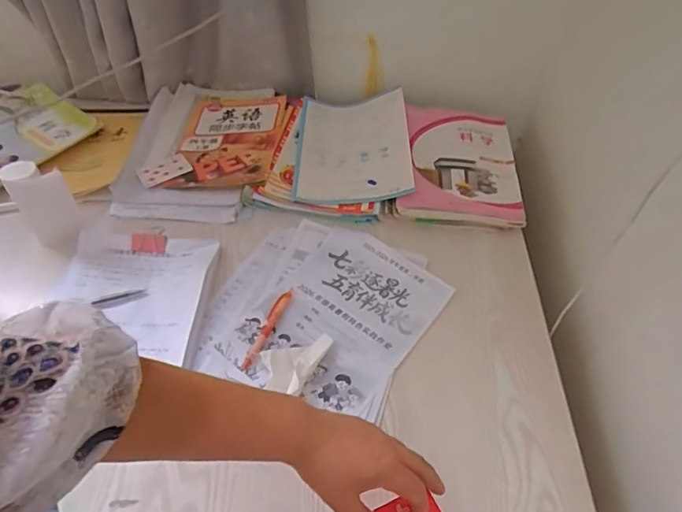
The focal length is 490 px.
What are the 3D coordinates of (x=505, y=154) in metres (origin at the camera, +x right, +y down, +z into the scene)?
(0.303, -0.186, 0.895)

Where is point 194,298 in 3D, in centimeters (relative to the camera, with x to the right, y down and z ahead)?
(-20.7, 5.9, 68.6)

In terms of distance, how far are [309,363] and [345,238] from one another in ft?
0.748

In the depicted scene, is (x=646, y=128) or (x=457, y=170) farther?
(x=646, y=128)

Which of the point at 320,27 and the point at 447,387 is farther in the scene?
the point at 320,27

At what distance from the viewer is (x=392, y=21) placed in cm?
94.6

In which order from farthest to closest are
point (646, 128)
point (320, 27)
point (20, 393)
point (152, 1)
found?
point (646, 128) → point (320, 27) → point (152, 1) → point (20, 393)

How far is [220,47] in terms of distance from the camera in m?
0.922

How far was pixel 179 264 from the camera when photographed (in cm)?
72.3

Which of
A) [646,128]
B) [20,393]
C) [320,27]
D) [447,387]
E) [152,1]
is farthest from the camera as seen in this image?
[646,128]

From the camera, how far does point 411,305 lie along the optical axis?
70.6cm

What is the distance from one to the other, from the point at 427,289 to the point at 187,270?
0.354m

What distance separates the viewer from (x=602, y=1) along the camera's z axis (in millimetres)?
969

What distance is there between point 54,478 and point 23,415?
5.1 cm

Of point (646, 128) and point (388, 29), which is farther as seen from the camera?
point (646, 128)

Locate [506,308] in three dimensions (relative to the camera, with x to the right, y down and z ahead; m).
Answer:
(0.242, 0.076, 0.710)

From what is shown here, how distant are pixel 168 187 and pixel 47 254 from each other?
8.33 inches

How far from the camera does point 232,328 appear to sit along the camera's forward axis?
26.15 inches

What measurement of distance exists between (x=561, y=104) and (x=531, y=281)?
566mm

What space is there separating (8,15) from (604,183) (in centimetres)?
127.2

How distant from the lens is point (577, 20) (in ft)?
3.251

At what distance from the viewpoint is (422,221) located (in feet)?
2.599

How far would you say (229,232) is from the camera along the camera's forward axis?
0.784 m
